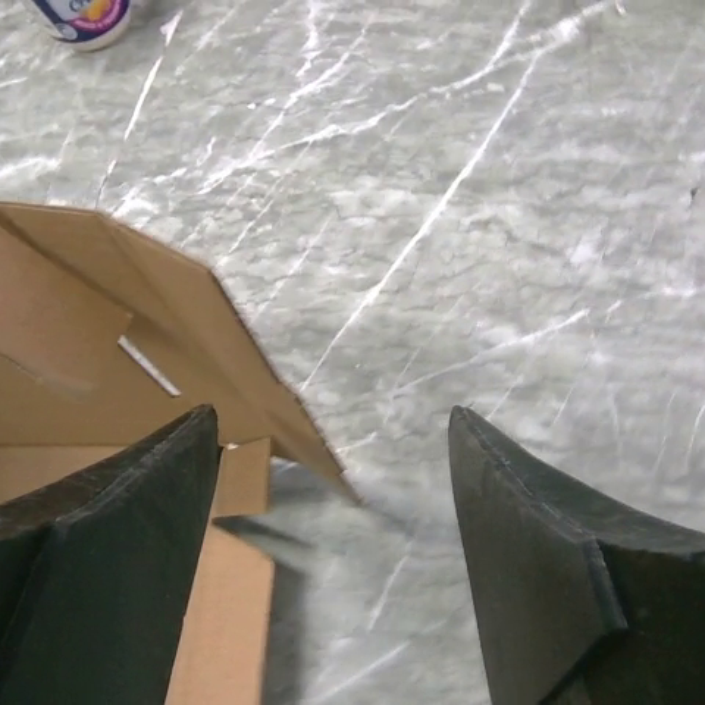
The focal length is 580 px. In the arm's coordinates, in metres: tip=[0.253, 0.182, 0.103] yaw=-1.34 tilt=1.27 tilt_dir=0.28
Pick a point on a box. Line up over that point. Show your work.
Box: at (41, 334)
Spot straight below the gripper: (378, 481)
Error right in the picture ≈ -0.058 m
Error up in the picture ≈ 0.012 m
Picture right, in the arm's axes = (cos(yaw), sin(yaw)) = (cos(-1.34), sin(-1.34)) = (0.229, -0.973)
Picture up, in the arm's axes = (-sin(yaw), cos(yaw)) = (0.973, 0.229)
Move = error right × picture right + error up × picture up = -0.058 × (0.229, -0.973) + 0.012 × (0.973, 0.229) = (-0.002, 0.059) m
Goal = tip + move = (0.253, 0.182) + (-0.002, 0.059) = (0.251, 0.241) m
Length of the move = √((-0.002)² + 0.059²) = 0.059 m
Lined up before the move (within 0.02 m)? 0.059 ≥ 0.02, so no
